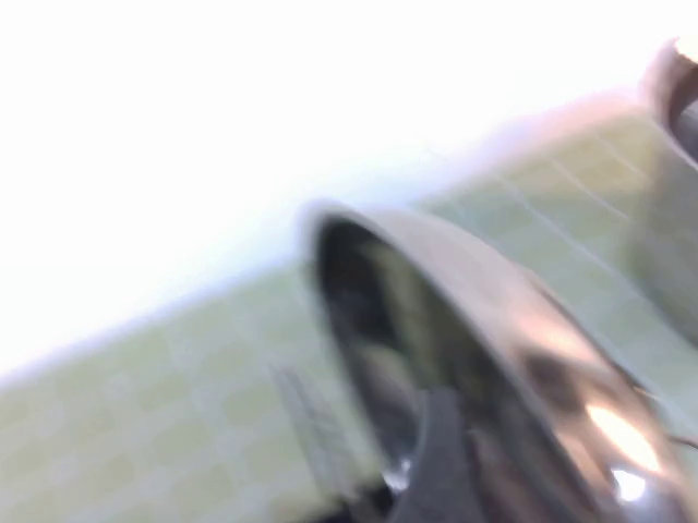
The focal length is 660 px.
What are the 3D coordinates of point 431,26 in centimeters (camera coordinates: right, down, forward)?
(5.9, -16.8, 45.5)

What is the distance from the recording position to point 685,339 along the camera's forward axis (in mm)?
464

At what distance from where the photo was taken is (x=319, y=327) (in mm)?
526

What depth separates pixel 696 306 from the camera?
0.442 m

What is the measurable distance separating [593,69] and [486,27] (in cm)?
12.3

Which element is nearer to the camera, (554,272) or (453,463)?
(453,463)

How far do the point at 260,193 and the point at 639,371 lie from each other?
296mm

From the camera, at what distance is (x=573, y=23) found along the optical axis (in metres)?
0.501

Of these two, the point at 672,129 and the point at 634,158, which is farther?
the point at 634,158

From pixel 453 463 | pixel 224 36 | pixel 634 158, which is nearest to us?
pixel 453 463

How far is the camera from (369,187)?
0.537 m

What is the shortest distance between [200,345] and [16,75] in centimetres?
24.3

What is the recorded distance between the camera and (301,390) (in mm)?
484

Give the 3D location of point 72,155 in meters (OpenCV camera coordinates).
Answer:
(-0.172, -0.073, 0.419)

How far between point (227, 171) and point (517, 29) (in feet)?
0.772

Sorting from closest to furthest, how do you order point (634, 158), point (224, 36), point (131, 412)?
1. point (224, 36)
2. point (131, 412)
3. point (634, 158)

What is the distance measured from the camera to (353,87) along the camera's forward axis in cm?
46.3

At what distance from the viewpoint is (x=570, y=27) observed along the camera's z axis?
0.503 metres

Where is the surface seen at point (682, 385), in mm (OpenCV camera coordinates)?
(222, 76, 437)

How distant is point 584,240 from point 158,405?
0.366 m

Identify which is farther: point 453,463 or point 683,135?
point 683,135

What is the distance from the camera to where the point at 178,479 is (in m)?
0.447

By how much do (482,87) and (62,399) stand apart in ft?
1.327
